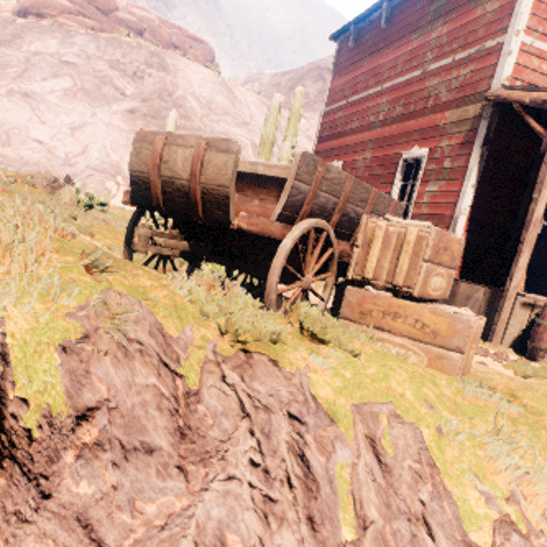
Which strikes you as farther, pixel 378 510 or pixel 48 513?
pixel 378 510

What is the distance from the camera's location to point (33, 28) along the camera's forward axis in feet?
131

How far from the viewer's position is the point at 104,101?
36363 mm

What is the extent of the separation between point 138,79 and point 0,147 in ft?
34.8

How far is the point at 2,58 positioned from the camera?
1473 inches

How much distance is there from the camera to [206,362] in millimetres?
2505

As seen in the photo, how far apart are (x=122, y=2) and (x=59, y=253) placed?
5767 cm

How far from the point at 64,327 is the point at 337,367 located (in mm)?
1678

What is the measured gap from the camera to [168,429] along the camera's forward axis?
206 centimetres

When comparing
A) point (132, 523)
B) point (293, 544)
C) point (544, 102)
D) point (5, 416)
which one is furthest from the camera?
point (544, 102)

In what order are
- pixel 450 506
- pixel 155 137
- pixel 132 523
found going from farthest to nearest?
pixel 155 137
pixel 450 506
pixel 132 523

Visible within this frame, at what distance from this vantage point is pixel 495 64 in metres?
9.84

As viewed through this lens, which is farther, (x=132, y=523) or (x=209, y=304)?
(x=209, y=304)

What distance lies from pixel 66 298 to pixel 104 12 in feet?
171

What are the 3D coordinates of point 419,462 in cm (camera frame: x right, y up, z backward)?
(78, -103, -276)

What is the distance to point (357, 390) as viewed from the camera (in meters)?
2.96

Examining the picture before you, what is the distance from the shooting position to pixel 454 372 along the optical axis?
4.17 meters

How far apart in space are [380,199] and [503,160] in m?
4.79

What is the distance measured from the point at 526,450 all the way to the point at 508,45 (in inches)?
326

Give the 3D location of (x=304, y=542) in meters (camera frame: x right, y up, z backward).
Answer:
(0.12, -1.08, -1.98)

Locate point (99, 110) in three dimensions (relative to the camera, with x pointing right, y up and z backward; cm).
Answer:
(-1163, 1044, -3589)

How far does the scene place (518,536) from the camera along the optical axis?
2.73 meters

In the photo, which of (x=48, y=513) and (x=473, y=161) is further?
(x=473, y=161)
